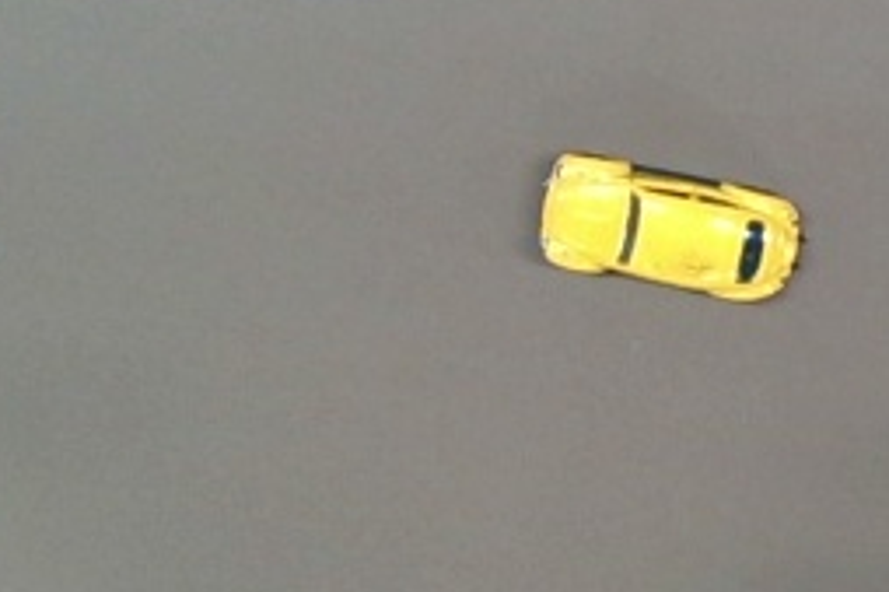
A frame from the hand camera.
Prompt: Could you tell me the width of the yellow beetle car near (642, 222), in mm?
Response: about 42 mm

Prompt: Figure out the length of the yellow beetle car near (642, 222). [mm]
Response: about 104 mm

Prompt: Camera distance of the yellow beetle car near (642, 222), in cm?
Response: about 53.7 cm

